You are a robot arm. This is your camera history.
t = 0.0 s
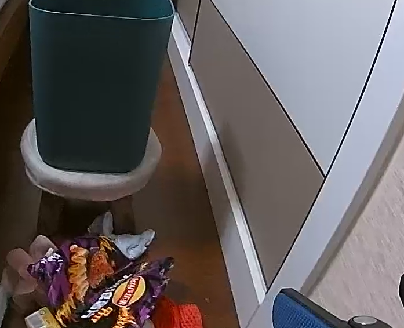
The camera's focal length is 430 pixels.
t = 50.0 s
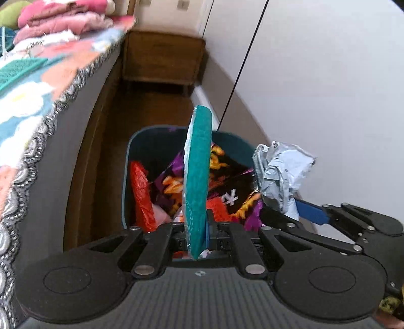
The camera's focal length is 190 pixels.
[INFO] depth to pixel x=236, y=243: 0.078 m.
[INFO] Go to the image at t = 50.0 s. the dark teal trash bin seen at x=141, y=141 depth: 0.271 m.
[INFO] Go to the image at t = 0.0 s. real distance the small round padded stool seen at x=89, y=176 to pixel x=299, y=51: 0.382 m.
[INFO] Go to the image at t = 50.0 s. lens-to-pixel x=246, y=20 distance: 0.596 m.
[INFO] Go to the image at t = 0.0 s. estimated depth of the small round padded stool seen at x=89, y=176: 0.695 m.
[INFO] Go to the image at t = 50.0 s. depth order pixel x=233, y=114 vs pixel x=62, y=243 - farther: Pixel x=233, y=114.
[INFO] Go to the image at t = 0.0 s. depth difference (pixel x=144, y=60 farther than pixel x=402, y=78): 0.230 m.
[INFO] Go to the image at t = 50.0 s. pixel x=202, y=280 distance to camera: 0.054 m.
